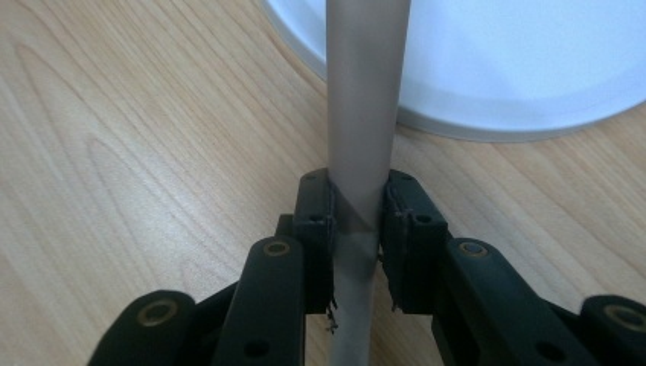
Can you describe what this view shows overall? A dark two-fingered gripper is around a long, smooth greyish rod or handle. Below is a surface with a light wood grain, and part of a pale round object, like a plate or lid, shows at the top right.
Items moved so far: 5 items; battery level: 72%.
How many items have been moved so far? So far, 5 items have been moved.
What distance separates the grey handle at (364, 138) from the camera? 7.8 centimetres
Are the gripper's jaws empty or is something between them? Something is between them.
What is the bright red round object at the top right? It's pale white-blue, not red.
